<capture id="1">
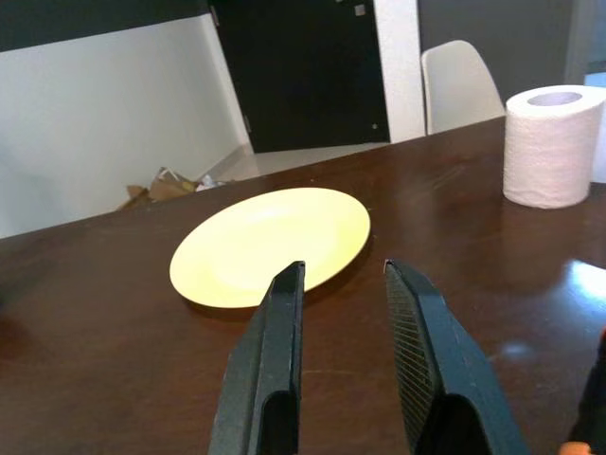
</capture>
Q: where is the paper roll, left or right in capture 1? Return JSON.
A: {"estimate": "right"}
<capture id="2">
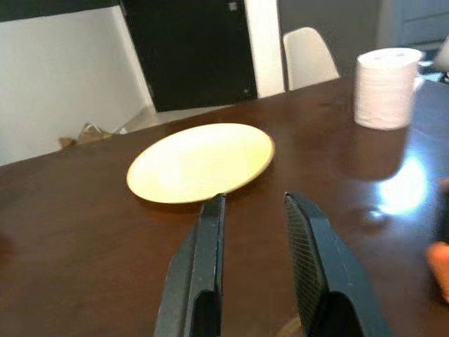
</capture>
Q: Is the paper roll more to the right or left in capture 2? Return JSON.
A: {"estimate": "right"}
